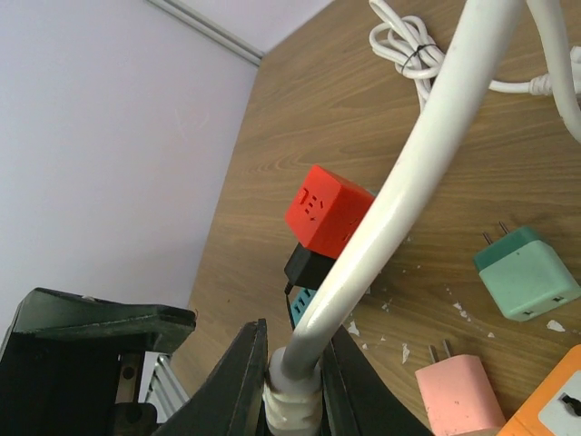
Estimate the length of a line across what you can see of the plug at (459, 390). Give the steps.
Real span ≈ 4.3 cm
Edges: (424, 402), (489, 380)
Span in the image = √((489 − 424)² + (402 − 380)²) = 69 px
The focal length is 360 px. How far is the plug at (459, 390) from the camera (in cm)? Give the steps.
Depth = focal length × real span ÷ span in the image = 360 × 4.3 ÷ 69 = 22.4 cm
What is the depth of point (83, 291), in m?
0.686
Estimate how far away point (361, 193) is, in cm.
28.3
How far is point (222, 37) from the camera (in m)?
0.808
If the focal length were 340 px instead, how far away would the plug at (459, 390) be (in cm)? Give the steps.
Depth = focal length × real span ÷ span in the image = 340 × 4.3 ÷ 69 = 21.2 cm
